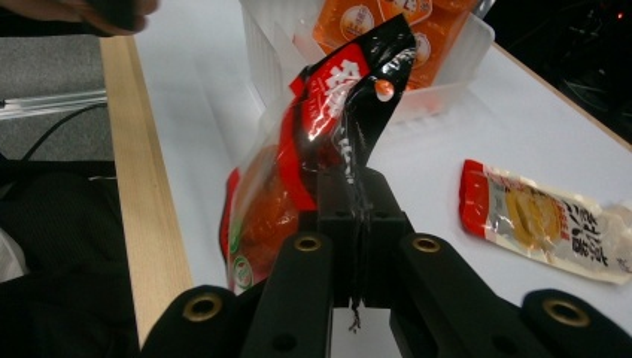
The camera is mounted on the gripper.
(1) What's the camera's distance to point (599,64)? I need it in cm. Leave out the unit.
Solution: 167.2
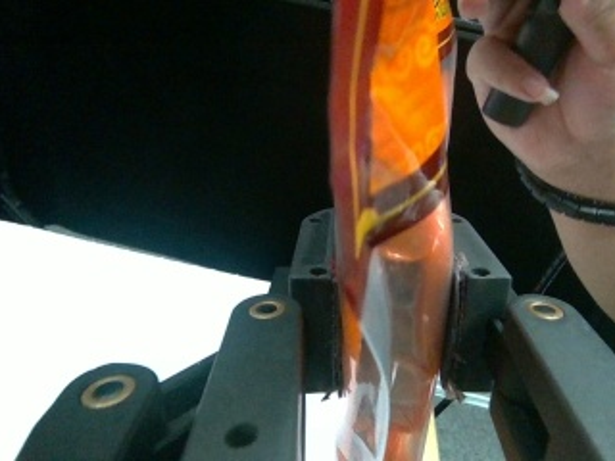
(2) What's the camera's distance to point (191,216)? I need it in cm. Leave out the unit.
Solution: 119.0
